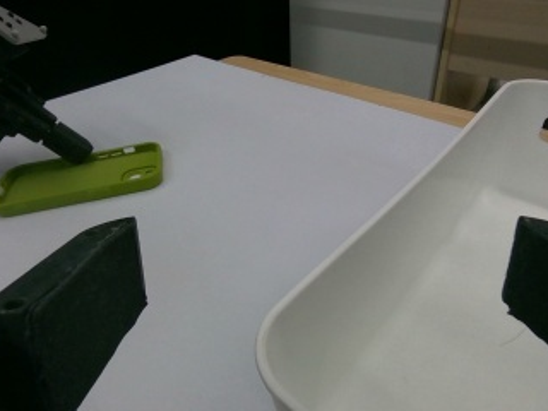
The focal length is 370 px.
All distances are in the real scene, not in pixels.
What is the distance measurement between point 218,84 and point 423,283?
1.478ft

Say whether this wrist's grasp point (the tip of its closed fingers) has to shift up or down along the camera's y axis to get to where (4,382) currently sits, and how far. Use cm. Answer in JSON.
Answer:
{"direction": "down", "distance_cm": 2.1}

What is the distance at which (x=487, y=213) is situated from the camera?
0.932ft

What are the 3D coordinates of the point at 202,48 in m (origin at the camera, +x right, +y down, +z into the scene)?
(-0.254, -0.564, 1.345)

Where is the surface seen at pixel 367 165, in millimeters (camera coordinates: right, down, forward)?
(91, -39, 357)

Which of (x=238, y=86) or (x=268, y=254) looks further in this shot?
(x=238, y=86)

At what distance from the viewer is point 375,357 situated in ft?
0.654

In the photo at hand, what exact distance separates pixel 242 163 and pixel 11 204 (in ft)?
0.681

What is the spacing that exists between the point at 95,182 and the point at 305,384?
0.295 meters

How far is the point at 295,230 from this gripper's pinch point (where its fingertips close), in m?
0.179

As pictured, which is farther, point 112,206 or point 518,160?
point 112,206

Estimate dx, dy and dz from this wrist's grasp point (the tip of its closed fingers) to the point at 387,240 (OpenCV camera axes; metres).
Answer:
(0.039, 0.010, 0.058)

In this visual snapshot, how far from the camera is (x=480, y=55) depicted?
4.266ft

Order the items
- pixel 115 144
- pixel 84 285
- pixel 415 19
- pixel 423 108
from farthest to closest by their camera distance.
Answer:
pixel 415 19 → pixel 423 108 → pixel 115 144 → pixel 84 285

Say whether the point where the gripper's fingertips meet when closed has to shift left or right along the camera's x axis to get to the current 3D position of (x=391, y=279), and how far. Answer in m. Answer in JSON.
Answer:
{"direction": "right", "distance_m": 0.050}

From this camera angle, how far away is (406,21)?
138.3cm

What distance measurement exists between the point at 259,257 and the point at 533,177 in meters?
0.217

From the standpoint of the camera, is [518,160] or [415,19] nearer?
[518,160]

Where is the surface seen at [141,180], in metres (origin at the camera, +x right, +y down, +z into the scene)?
(-0.122, -0.023, 0.348)

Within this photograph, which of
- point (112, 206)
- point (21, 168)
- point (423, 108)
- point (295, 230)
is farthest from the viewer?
point (423, 108)

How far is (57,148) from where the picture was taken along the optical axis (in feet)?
1.232

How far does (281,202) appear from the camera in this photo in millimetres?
321

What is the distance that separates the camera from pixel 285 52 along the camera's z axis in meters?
1.679

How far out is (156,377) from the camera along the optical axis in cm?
20.4

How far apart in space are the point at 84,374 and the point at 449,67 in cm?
160.5

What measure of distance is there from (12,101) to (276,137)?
256mm

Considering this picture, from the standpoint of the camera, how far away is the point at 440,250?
0.256 metres
